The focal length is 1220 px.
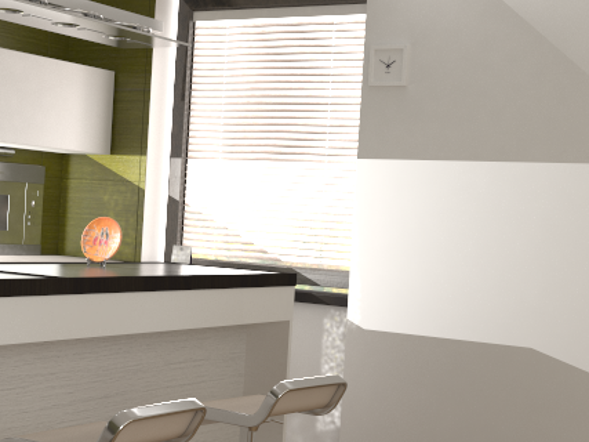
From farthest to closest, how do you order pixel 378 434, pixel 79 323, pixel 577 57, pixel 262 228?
pixel 262 228 > pixel 378 434 > pixel 577 57 > pixel 79 323

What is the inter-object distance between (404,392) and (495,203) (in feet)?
3.01

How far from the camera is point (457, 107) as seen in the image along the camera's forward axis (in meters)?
5.30

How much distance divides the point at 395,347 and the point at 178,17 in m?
2.14

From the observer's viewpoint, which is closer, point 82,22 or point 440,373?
point 82,22

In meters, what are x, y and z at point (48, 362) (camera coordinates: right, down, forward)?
(-0.82, 0.47, 4.05)

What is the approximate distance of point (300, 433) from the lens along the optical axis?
5762mm

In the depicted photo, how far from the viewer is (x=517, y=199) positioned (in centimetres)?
516

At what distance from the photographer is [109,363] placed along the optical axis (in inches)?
171

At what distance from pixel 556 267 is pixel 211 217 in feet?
6.34

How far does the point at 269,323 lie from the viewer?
511 cm

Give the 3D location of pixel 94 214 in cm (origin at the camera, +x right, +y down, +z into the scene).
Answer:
(-105, -3, 639)

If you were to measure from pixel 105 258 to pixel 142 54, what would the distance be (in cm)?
186

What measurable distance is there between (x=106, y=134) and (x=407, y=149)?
172 cm

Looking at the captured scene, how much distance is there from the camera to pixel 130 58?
6.30 meters

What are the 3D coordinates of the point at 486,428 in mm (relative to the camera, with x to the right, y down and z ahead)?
(807, 878, 5201)

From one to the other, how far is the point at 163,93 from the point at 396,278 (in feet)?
5.63

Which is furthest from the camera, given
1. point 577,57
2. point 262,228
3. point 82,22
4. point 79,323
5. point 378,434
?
point 262,228

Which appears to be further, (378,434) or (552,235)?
(378,434)

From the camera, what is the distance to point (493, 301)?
520 centimetres

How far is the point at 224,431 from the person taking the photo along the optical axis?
5.04 metres

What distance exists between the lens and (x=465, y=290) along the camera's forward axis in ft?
17.3

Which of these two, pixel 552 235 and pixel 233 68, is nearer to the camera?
pixel 552 235
